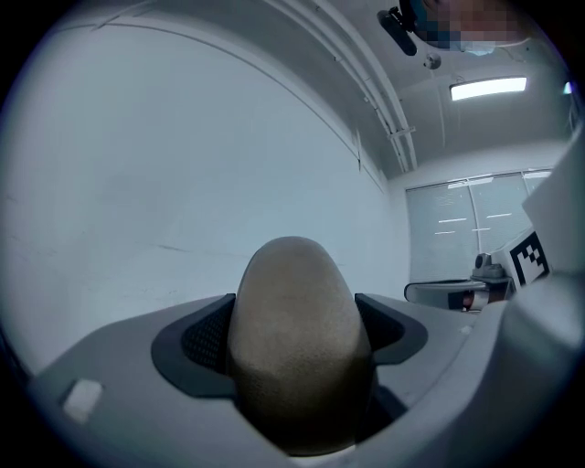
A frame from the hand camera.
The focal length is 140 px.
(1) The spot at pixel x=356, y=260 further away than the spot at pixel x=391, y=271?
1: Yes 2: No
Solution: 2: No
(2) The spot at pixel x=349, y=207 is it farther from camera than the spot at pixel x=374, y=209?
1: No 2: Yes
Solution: 1: No
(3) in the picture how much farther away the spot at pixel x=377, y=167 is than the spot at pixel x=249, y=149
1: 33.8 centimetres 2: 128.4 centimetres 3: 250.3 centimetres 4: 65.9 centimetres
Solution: 2: 128.4 centimetres
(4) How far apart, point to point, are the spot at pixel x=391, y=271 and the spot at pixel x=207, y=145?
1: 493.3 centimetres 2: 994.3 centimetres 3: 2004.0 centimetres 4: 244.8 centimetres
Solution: 4: 244.8 centimetres
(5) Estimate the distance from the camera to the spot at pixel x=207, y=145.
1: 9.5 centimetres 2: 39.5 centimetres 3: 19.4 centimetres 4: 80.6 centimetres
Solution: 2: 39.5 centimetres
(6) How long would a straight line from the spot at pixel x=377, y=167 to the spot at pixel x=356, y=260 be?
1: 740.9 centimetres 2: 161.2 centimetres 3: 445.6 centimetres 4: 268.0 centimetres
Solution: 2: 161.2 centimetres
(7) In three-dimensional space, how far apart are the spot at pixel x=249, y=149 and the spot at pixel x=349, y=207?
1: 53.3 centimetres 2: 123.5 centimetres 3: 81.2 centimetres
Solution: 3: 81.2 centimetres
